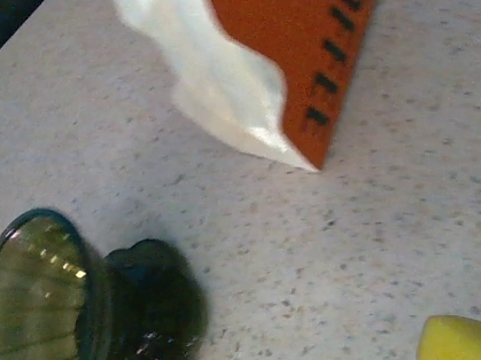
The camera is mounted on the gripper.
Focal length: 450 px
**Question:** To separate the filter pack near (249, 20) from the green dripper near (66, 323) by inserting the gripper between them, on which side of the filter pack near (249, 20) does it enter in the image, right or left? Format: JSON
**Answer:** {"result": "left"}

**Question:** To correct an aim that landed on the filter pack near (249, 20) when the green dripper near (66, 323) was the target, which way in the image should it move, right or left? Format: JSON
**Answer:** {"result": "left"}

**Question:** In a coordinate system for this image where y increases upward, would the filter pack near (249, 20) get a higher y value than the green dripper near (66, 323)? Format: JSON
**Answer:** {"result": "yes"}

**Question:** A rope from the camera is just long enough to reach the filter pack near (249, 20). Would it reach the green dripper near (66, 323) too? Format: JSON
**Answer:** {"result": "no"}

